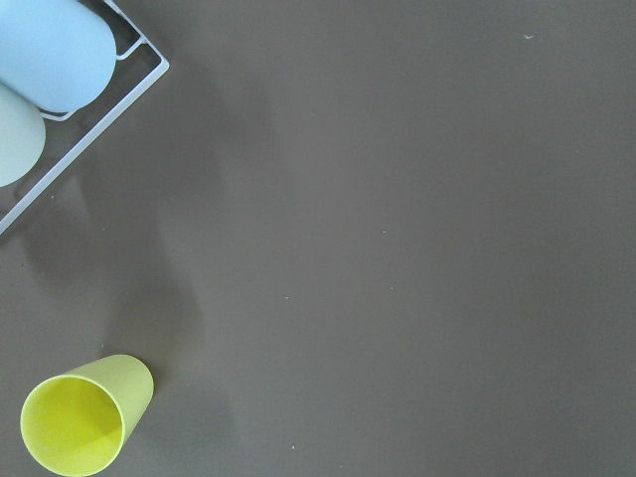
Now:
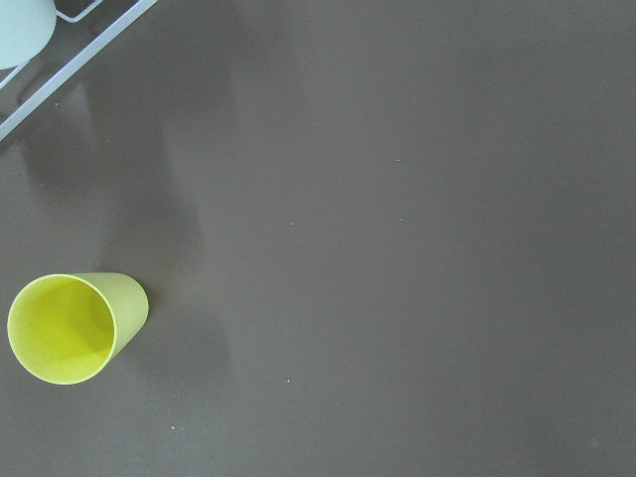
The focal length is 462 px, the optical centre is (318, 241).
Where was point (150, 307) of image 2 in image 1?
[155, 383]
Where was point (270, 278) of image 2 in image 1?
[268, 349]
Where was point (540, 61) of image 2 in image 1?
[512, 125]
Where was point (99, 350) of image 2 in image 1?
[111, 432]
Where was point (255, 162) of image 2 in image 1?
[246, 239]
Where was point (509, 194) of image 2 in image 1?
[491, 253]
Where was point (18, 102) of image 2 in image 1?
[16, 198]
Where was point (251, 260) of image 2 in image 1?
[249, 333]
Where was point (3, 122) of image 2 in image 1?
[4, 217]
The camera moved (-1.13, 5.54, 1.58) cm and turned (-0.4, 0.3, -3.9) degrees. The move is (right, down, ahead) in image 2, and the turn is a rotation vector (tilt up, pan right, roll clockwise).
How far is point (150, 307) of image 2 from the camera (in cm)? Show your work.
Same point in image 1: (155, 383)
Lens distortion: small
Without the rotation = (155, 383) rotated by (0.4, -0.3, 3.9) degrees = (143, 368)
Disparity in y = 368 - 307 = 61 px
Pixels from centre = 368 - 241 = 127 px
Depth = (focal length * move down - pixels from centre * move ahead) / disparity = (462 * 5.54 - 127 * 1.58) / 61 = (2559.48 - 200.66) / 61 = 2358.82 / 61 = 38.7 cm
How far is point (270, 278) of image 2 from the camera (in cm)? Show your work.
Same point in image 1: (268, 349)
Lens distortion: small
Without the rotation = (268, 349) rotated by (0.4, -0.3, 3.9) degrees = (259, 342)
Disparity in y = 342 - 278 = 64 px
Pixels from centre = 342 - 241 = 101 px
Depth = (focal length * move down - pixels from centre * move ahead) / disparity = (462 * 5.54 - 101 * 1.58) / 64 = (2559.48 - 159.58) / 64 = 2399.9 / 64 = 37.5 cm
